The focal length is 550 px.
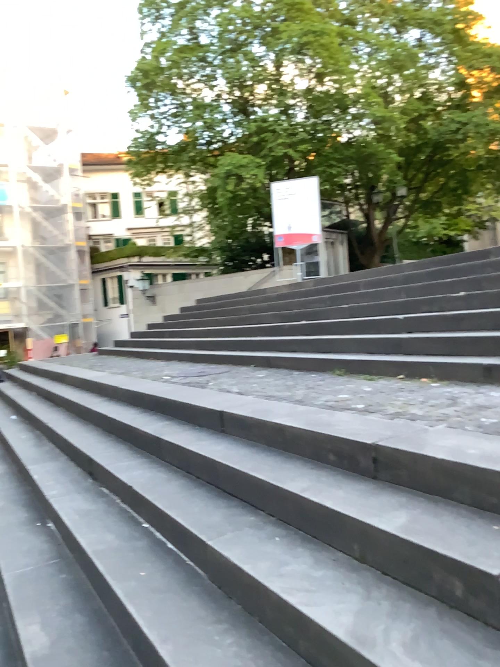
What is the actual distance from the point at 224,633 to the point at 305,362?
3343 millimetres

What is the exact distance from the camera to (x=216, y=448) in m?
3.05

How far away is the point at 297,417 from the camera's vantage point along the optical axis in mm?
2840

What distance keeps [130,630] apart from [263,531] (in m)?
0.59

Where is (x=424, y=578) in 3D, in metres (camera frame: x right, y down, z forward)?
(0.50, 0.71, 1.56)

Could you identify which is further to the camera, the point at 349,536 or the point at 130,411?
the point at 130,411

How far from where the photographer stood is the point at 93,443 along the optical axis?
165 inches

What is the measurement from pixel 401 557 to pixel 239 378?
311 cm

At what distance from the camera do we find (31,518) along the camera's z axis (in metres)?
3.45

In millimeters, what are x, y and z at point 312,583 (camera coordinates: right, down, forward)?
(195, 790, 1687)

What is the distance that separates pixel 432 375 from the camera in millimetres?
3846

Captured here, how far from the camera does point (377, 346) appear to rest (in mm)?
4746

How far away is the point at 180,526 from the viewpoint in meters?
2.36

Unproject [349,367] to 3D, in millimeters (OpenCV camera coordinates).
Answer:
(826, 340, 4535)

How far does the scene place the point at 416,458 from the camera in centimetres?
199

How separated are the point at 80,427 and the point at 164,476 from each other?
6.72 ft

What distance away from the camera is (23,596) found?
2.42 meters

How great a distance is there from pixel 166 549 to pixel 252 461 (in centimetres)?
57

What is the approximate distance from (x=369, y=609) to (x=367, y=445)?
0.75 m
